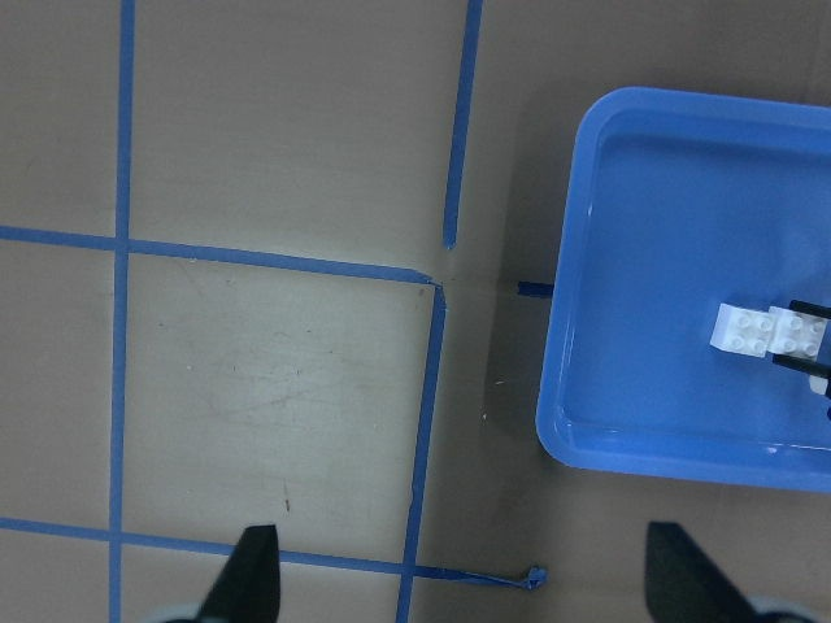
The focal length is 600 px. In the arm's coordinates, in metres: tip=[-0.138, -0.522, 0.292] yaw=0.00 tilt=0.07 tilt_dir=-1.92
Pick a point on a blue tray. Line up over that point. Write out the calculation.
Blue tray: at (558, 340)
Going straight down, the gripper lands at: (445, 320)
Gap right in the image ≈ 0.079 m
Gap up in the image ≈ -0.008 m
Image right, in the arm's axes = (cos(yaw), sin(yaw)) = (cos(0.00), sin(0.00)) = (1.000, 0.000)
Image up, in the arm's axes = (-sin(yaw), cos(yaw)) = (0.000, 1.000)
Move = gap right * image right + gap up * image up = 0.079 * (1.000, 0.000) + (-0.008) * (0.000, 1.000) = (0.079, -0.008) m
Target = tip + move = (-0.138, -0.522) + (0.079, -0.008) = (-0.059, -0.530) m
Length of the move = sqrt(0.079^2 + (-0.008)^2) = 0.079 m
Lined up to begin with (within 0.02 m)? 0.079 >= 0.02, so no
